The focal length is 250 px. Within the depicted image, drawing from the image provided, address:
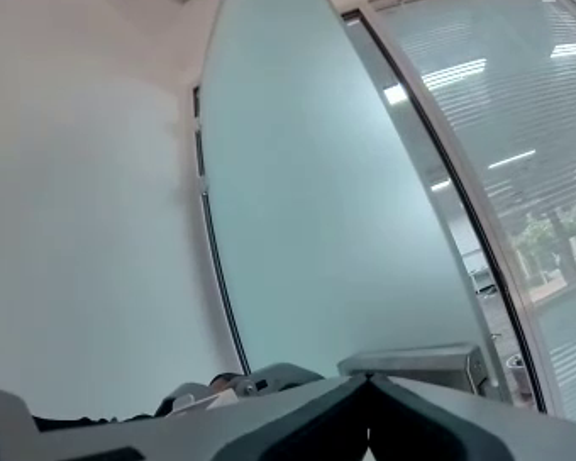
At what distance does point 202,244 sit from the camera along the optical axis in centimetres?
100.7

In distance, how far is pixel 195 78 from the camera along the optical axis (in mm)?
1349

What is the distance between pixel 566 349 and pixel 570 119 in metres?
0.79

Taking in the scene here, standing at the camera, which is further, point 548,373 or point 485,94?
point 485,94

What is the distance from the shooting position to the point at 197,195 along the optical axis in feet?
3.56

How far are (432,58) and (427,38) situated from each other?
0.13m

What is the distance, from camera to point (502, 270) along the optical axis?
1.753 ft

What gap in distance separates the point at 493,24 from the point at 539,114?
51.2cm

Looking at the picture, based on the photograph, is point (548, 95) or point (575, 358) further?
point (548, 95)

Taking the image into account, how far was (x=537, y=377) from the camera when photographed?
0.41 metres

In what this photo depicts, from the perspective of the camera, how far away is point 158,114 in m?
1.08

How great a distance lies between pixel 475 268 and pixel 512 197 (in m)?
0.26

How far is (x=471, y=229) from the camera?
1.995ft

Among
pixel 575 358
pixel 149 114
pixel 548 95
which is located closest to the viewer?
pixel 575 358

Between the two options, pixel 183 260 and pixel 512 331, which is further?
pixel 183 260

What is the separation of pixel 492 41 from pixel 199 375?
1628 mm

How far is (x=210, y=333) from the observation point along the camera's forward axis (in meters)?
0.89

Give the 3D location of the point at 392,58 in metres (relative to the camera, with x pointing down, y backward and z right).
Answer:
(-0.686, -0.841, 0.360)

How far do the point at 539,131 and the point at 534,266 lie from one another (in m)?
0.47

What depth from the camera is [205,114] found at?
120.5 cm

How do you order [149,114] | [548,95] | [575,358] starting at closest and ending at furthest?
[575,358], [548,95], [149,114]

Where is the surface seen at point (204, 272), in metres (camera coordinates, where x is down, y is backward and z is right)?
(0.149, -0.968, -0.314)

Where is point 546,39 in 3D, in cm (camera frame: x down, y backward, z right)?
(-85.2, -56.4, 97.3)
